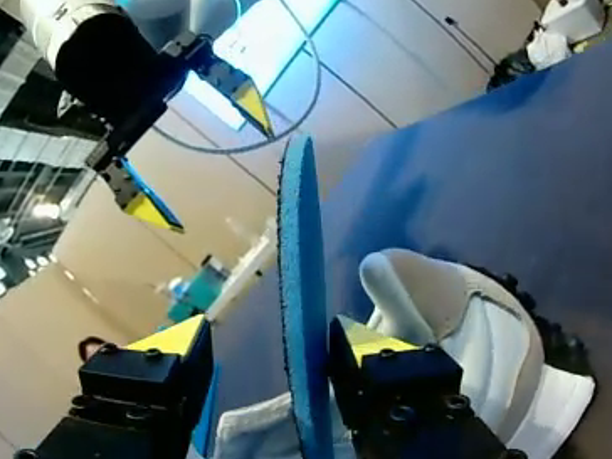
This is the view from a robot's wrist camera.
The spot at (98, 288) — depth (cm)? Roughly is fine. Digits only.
238
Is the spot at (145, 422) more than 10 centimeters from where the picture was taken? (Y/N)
N
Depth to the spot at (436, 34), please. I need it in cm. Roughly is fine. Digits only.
198
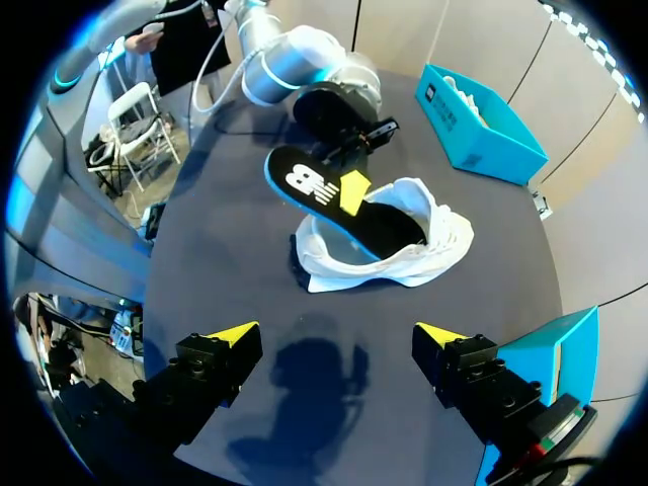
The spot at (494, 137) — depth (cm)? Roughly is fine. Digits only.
32
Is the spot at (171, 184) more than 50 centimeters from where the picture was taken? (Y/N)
Y
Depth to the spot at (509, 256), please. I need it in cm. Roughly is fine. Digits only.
36
